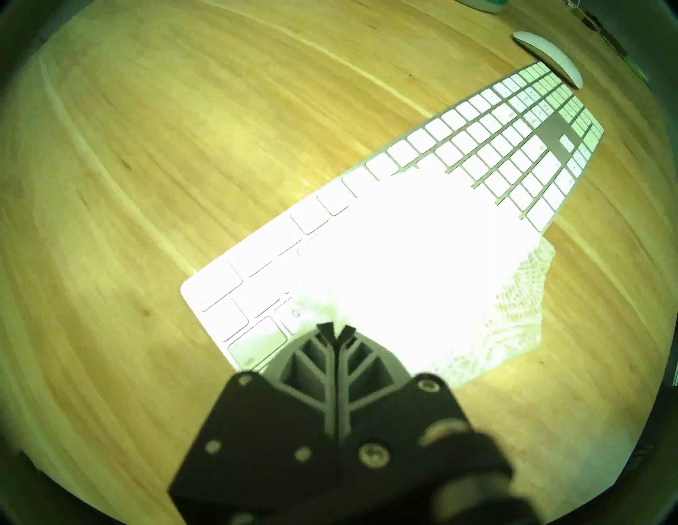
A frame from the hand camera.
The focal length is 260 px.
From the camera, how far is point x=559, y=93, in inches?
9 inches

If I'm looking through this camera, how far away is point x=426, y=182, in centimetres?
16 centimetres

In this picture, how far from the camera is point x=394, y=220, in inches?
6 inches

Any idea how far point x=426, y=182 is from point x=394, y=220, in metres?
0.04 metres

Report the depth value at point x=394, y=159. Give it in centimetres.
16 centimetres

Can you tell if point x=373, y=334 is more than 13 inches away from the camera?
no

